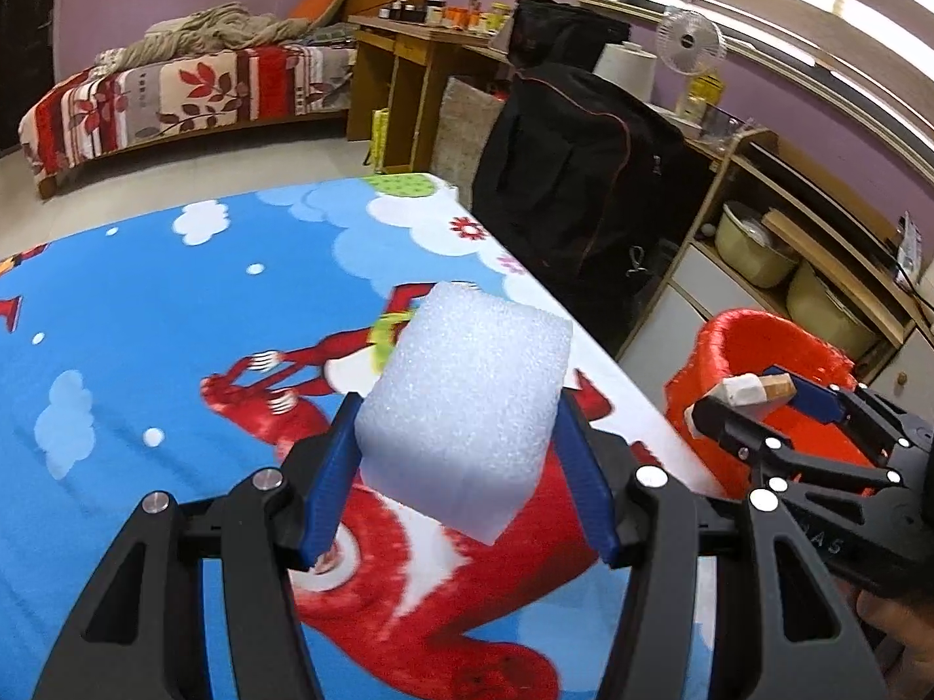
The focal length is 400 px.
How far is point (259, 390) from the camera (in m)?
0.216
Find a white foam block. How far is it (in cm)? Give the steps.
Pixel: (460, 412)
Edges: (385, 367), (548, 441)
Apparent size = sqrt((548 - 385)**2 + (441 - 367)**2) = 179 px
Real size ~ 4.7 cm
Depth = focal length * real size / apparent size = 400 * 4.7 / 179 = 10.5 cm
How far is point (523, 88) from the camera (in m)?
0.831
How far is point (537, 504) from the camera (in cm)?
19.6
